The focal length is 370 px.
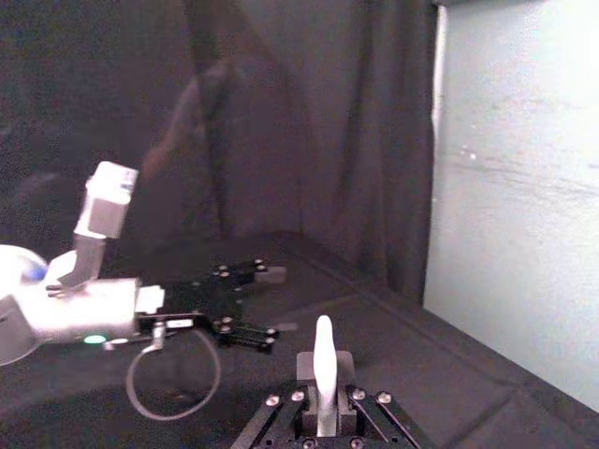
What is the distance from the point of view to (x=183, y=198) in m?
0.802

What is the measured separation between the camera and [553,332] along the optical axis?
0.698 metres

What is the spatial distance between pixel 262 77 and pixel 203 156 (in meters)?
0.207

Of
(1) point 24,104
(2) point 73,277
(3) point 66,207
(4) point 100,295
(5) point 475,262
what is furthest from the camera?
(5) point 475,262

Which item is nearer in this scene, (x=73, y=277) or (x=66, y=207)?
(x=73, y=277)

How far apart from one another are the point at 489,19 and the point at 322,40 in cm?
31.7

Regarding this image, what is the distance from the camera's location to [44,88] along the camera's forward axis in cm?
64.8

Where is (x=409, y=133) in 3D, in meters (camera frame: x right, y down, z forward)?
(0.247, -0.206, 0.824)

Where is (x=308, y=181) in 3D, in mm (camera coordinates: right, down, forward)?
(22, -102, 872)

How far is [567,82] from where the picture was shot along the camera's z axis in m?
0.599

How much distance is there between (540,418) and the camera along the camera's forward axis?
36.1cm

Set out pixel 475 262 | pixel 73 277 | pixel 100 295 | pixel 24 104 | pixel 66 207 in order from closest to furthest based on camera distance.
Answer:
pixel 73 277
pixel 100 295
pixel 24 104
pixel 66 207
pixel 475 262

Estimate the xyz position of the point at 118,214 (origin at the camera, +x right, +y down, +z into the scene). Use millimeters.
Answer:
(-130, -7, 263)

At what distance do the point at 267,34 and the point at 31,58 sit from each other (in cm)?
42.1

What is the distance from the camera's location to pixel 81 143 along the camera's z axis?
2.292ft

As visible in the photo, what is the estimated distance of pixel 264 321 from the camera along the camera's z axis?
0.545 metres

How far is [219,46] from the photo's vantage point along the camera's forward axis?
716 mm

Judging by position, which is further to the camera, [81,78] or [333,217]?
[333,217]

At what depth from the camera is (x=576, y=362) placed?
0.672m

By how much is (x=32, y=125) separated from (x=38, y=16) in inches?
7.20

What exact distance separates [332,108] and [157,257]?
0.501 meters

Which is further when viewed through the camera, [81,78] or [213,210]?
[213,210]

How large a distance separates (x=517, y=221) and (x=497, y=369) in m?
0.394
